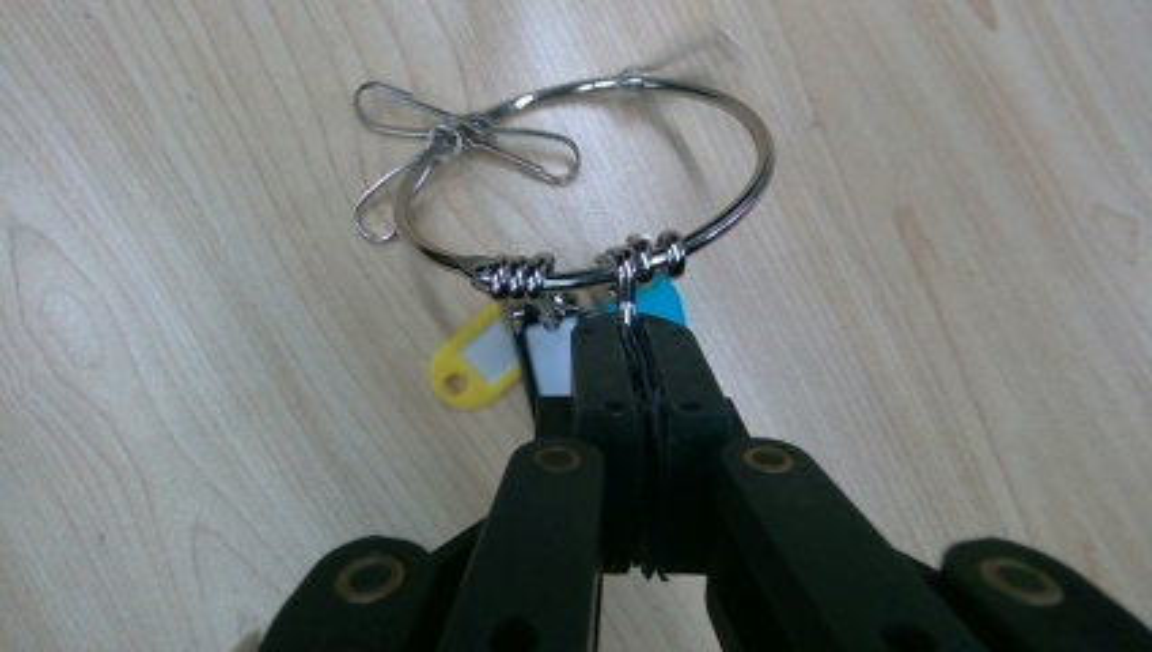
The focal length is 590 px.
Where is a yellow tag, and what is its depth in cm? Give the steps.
Position in the image: (476, 368)
Edge pixels: (438, 398), (508, 337)
Apparent span = sqrt((508 - 438)^2 + (398 - 337)^2) = 93 px
Actual span: about 2.6 cm
Depth = focal length * actual span / apparent span = 590 * 2.6 / 93 = 16.5 cm
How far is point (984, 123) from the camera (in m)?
0.176
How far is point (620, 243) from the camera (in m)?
0.170
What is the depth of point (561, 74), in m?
0.170
